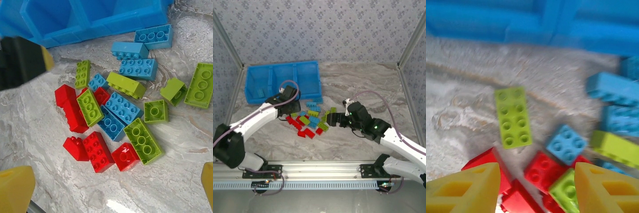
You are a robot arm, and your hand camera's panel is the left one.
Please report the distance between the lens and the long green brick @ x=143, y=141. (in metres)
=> roughly 0.260 m
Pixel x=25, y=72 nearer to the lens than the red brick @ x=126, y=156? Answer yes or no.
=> yes
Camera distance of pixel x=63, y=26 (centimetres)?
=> roughly 46.9 cm
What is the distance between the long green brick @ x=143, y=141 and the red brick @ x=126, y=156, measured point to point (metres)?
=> roughly 0.033 m
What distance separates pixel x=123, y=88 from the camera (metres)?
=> roughly 0.285 m
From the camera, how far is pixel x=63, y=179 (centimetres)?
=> roughly 34.3 cm
